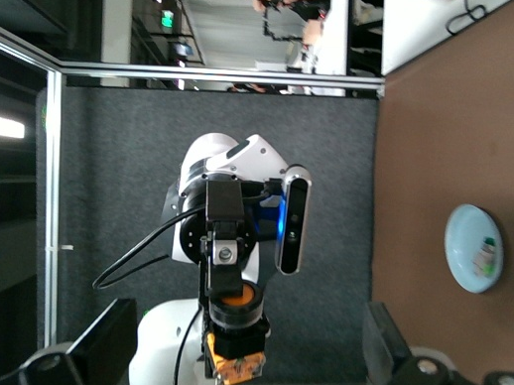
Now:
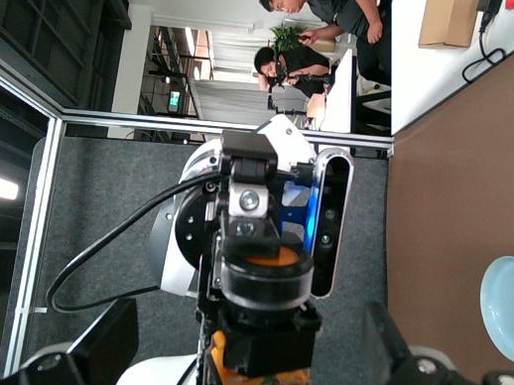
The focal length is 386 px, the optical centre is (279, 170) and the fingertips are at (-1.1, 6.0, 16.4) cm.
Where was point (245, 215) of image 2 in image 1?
[223, 264]
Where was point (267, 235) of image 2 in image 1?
[235, 283]
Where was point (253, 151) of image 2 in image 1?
[227, 215]
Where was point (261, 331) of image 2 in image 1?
[233, 337]
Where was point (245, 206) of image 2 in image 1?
[223, 256]
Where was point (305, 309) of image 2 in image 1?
[262, 319]
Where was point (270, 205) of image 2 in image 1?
[239, 250]
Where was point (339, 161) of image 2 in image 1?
[300, 182]
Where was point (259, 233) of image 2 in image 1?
[230, 281]
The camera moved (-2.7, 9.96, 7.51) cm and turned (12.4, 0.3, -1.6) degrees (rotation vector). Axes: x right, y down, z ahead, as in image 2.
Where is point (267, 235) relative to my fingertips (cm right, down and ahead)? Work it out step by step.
In image 1: (235, 283)
Lens distortion: small
With the camera's turn undone = (235, 283) rotated by (-12.4, -0.3, 1.6) degrees = (224, 380)
Parallax in y = 380 - 235 = 145 px
Pixels from centre = 380 - 170 = 210 px
Depth = (focal length × move down - pixels from centre × move ahead) / parallax = (386 × 9.96 - 210 × 7.51) / 145 = (3844.56 - 1577.1) / 145 = 2267.46 / 145 = 15.6 cm
Right of the camera = (x - centre x) × depth / focal length = (267 - 279) × 15.6 / 386 = -0.5 cm
Down from the camera = (y - centre y) × depth / focal length = (235 - 170) × 15.6 / 386 = 2.6 cm
From the fingertips = (right, down, depth) - fingertips = (-0.5, 2.6, 15.6) - (-1.1, 6.0, 16.4) = (0.6, -3.4, -0.8) cm
Between the fingers? no
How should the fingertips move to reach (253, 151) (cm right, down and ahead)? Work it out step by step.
In image 1: (227, 215)
Lens distortion: small
With the camera's turn undone = (227, 215) rotated by (-12.4, -0.3, 1.6) degrees = (220, 302)
Parallax in y = 302 - 151 = 151 px
Pixels from centre = 302 - 170 = 132 px
Depth = (focal length × move down - pixels from centre × move ahead) / parallax = (386 × 9.96 - 132 × 7.51) / 151 = (3844.56 - 991.32) / 151 = 2853.24 / 151 = 18.9 cm
Right of the camera = (x - centre x) × depth / focal length = (253 - 279) × 18.9 / 386 = -1.3 cm
Down from the camera = (y - centre y) × depth / focal length = (151 - 170) × 18.9 / 386 = -0.9 cm
From the fingertips = (right, down, depth) - fingertips = (-1.3, -0.9, 18.9) - (-1.1, 6.0, 16.4) = (-0.2, -6.9, 2.5) cm
Between the fingers? no
